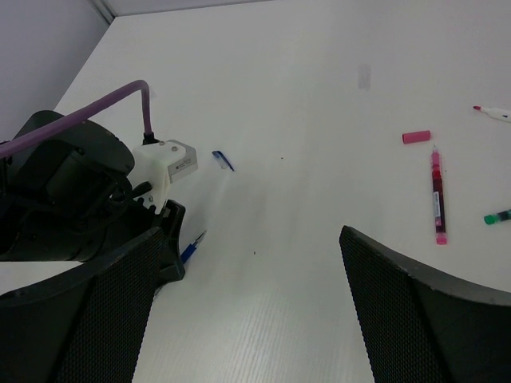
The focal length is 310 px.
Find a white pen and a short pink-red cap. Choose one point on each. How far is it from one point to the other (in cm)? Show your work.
White pen: pixel (495, 112), depth ≈ 37.0 cm
Short pink-red cap: pixel (416, 136), depth ≈ 38.3 cm
Offset in the image plane ≈ 9.2 cm
Depth offset = 38.3 - 37.0 = 1.3 cm
Straight-line distance = √(offset in the image plane² + depth offset²) = √(9.2² + 1.3²) = 9.3 cm
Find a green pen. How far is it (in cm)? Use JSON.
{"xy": [500, 216], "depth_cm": 31.7}
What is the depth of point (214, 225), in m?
0.418
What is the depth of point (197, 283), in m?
0.388
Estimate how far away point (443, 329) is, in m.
0.070
